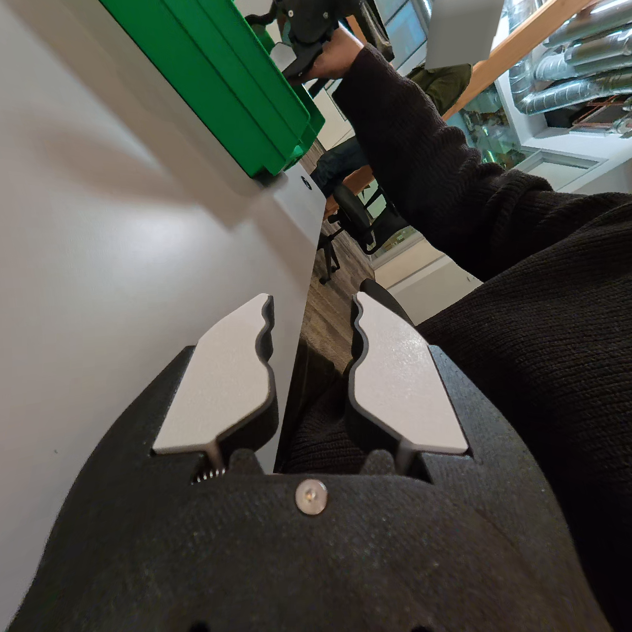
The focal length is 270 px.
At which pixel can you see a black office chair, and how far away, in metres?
[355,219], 1.970 metres

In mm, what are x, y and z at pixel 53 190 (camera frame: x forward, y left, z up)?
(135, 134, 64)

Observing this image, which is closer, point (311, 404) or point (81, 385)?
point (81, 385)

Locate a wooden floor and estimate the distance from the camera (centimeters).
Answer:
[328,307], 213.6 centimeters

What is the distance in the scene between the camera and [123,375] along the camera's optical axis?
0.118 metres

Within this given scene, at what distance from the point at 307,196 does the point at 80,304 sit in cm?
47.3

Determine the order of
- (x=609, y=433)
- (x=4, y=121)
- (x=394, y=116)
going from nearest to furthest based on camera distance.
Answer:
(x=4, y=121) < (x=609, y=433) < (x=394, y=116)

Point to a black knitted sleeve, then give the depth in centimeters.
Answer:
(513,342), 22.8 centimeters

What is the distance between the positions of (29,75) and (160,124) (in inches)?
3.64

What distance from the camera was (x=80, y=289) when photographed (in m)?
0.122

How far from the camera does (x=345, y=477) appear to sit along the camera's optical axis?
0.173 feet

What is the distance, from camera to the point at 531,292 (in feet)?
0.837

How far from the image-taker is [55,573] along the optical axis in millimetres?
44

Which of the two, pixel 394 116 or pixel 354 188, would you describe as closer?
pixel 394 116

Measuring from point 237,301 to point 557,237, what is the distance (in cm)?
35.0

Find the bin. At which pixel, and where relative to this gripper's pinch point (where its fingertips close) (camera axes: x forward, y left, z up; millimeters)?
(222, 78), offset (137, 98, 242)

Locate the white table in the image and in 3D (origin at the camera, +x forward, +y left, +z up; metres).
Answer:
[119,239], at (0.151, 0.111, 0.043)

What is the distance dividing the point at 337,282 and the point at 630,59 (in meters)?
2.564

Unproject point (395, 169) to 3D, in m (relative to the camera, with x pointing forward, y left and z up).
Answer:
(0.392, -0.118, 0.217)

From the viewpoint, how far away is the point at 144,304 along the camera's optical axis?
0.469 feet

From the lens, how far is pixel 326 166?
2004 millimetres

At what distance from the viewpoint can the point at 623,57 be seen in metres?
1.877
